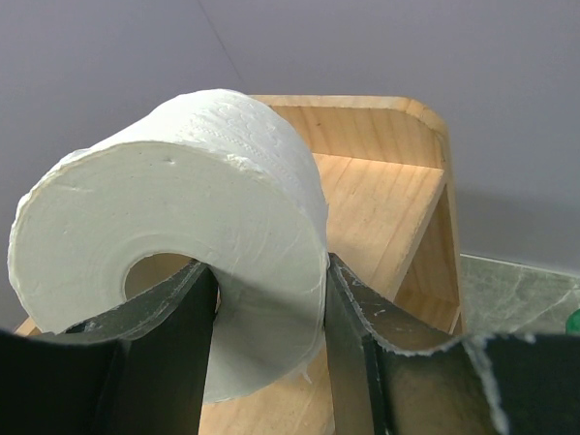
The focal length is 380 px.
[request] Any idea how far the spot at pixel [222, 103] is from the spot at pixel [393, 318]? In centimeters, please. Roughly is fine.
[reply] 12
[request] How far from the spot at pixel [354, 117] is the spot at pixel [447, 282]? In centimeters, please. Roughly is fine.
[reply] 22
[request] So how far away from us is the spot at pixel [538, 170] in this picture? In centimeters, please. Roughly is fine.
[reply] 49
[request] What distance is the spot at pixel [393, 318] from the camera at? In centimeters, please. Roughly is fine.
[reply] 8
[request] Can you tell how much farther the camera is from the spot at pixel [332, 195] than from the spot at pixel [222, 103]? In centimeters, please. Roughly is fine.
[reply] 13
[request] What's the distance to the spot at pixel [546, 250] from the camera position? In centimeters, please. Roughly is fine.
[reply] 60
